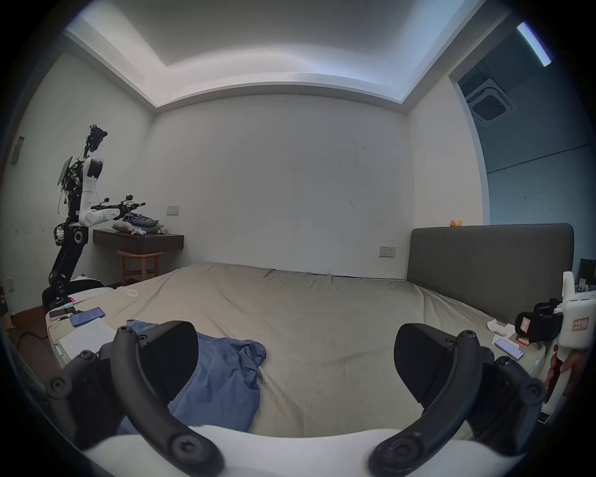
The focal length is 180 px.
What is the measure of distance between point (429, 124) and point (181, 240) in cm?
269.9

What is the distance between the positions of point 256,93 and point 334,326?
2223 millimetres

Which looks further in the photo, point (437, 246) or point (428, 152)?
point (428, 152)

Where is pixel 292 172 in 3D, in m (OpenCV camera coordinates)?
(-0.051, -0.605, 1.529)

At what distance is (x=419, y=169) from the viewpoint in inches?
55.82

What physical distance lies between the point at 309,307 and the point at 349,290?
430 millimetres

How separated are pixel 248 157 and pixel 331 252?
1186mm

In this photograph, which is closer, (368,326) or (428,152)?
(368,326)

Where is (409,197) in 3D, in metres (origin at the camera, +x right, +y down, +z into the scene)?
(1.123, -0.426, 1.528)

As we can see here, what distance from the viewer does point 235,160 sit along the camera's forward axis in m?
1.526

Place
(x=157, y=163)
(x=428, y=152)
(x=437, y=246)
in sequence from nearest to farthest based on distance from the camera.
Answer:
(x=437, y=246) < (x=428, y=152) < (x=157, y=163)

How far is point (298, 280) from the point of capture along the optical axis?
4.229 ft

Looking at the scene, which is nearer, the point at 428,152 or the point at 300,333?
the point at 300,333

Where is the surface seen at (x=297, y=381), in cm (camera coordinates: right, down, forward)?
(-0.2, 34.4, 33.9)

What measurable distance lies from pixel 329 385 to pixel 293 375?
0.095 metres

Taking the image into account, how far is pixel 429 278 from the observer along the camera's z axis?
3.800ft

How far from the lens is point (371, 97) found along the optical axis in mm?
1379

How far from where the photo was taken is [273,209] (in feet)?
5.055

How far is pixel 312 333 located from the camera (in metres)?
0.576

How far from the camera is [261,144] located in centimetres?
152.0

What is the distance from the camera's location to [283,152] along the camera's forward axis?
1523mm

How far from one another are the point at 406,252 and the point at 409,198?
54.7 cm

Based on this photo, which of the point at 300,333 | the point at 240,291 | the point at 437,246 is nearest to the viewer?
the point at 300,333
